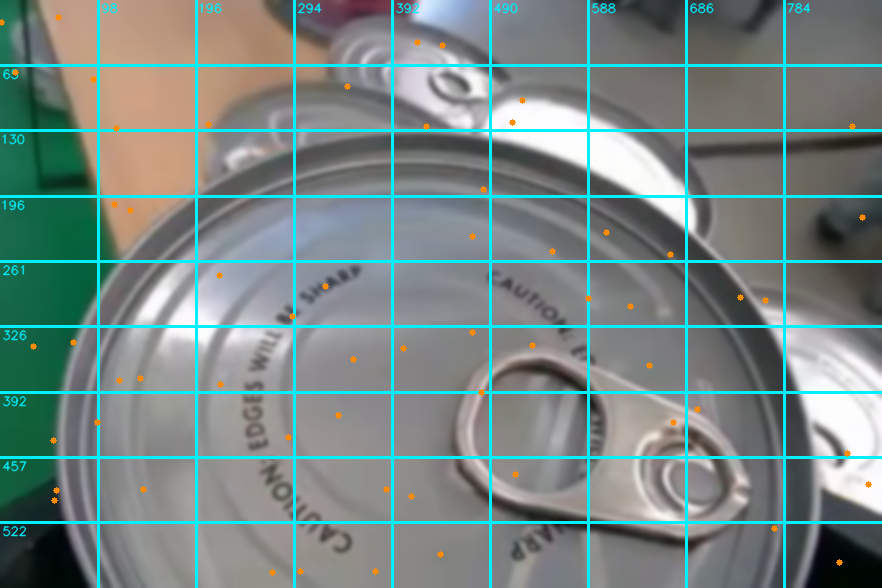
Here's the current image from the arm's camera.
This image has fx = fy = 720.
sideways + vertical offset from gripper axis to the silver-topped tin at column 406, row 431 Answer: 0.005 m to the left, then 0.018 m up
